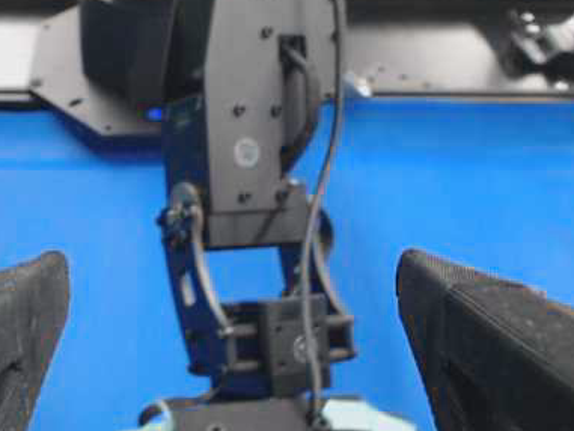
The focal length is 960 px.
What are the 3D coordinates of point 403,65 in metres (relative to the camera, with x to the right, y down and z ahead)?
(0.094, -0.121, 0.788)

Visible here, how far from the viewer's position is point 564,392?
9.8 cm

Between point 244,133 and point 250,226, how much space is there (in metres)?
0.036

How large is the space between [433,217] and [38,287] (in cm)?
52.3

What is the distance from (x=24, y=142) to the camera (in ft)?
2.184

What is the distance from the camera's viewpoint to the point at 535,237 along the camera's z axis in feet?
2.116

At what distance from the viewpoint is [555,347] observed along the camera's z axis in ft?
0.362

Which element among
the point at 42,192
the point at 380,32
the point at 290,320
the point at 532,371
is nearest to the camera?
the point at 532,371

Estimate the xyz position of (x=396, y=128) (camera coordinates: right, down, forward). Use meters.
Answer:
(0.079, -0.063, 0.704)

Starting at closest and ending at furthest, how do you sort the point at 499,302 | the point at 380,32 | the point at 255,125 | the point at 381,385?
the point at 499,302 < the point at 255,125 < the point at 381,385 < the point at 380,32

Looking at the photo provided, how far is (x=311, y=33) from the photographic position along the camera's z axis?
1.259ft

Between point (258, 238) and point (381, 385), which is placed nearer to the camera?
point (258, 238)

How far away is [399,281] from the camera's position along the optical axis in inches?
6.42

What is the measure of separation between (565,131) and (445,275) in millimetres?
609

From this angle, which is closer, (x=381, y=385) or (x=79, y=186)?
(x=381, y=385)

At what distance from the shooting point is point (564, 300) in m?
0.604

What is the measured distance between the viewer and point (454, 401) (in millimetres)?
140

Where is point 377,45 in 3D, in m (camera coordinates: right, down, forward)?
(0.075, -0.141, 0.807)

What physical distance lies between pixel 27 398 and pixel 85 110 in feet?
1.775

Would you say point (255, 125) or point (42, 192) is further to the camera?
point (42, 192)

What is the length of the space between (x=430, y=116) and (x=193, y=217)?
1.249ft

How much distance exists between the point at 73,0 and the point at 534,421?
0.773 m

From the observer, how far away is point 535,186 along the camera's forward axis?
0.685 metres
